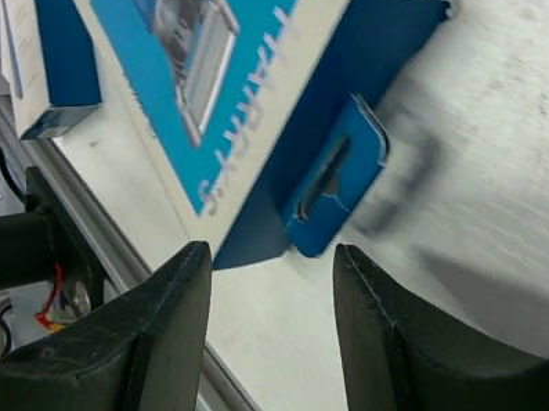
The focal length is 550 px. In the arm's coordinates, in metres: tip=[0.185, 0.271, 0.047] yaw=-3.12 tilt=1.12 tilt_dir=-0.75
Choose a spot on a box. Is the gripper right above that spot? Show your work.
Box: pixel (255, 10)
Spot straight below the gripper: (317, 235)
Error right in the image: about -0.011 m
Error up in the image: about 0.063 m
Image right, in the arm's axes = (cos(yaw), sin(yaw)) = (cos(-3.12), sin(-3.12)) = (-1.000, -0.022)
Image up, in the arm's axes = (-sin(yaw), cos(yaw)) = (0.022, -1.000)
Move = error right * image right + error up * image up = -0.011 * (-1.000, -0.022) + 0.063 * (0.022, -1.000) = (0.012, -0.063) m
New position = tip + move = (0.185, 0.271) + (0.012, -0.063) = (0.197, 0.208) m
Distance to move = sqrt(0.012^2 + (-0.063)^2) = 0.064 m
Lined up (within 0.02 m)? 0.064 >= 0.02, so no
